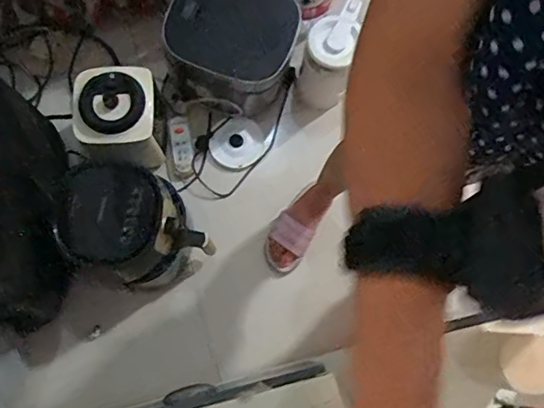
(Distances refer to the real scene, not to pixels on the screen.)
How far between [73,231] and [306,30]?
0.741 m

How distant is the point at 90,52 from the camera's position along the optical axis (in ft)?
3.964

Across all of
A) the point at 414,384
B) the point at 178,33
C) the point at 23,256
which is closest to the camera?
the point at 414,384

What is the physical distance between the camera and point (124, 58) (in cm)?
124.4

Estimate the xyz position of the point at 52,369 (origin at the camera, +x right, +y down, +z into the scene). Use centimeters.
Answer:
(-48.1, 36.4, 105.3)

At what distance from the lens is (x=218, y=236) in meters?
1.246

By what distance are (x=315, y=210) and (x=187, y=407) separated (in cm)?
51.3

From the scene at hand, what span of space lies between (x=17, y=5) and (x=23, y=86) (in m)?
0.193

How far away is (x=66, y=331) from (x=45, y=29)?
2.353 feet

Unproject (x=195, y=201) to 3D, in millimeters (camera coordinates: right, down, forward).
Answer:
(-186, -5, 1208)

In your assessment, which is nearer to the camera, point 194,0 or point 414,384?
point 414,384

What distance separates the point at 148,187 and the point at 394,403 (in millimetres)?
782

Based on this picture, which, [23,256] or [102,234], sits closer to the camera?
[23,256]

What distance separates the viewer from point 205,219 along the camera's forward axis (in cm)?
122.0

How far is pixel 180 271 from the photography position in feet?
3.825

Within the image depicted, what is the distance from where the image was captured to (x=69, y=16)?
117.5 cm

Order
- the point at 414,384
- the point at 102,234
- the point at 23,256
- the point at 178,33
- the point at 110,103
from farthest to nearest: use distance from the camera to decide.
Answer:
the point at 178,33
the point at 110,103
the point at 102,234
the point at 23,256
the point at 414,384

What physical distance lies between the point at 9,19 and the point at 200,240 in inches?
27.84

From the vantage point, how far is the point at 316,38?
3.642 ft

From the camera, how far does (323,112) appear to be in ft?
4.183

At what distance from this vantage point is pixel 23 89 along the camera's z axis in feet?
4.009

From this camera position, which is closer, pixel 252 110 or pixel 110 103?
pixel 110 103

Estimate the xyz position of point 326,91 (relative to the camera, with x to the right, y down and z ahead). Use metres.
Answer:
(0.130, -0.273, 1.269)
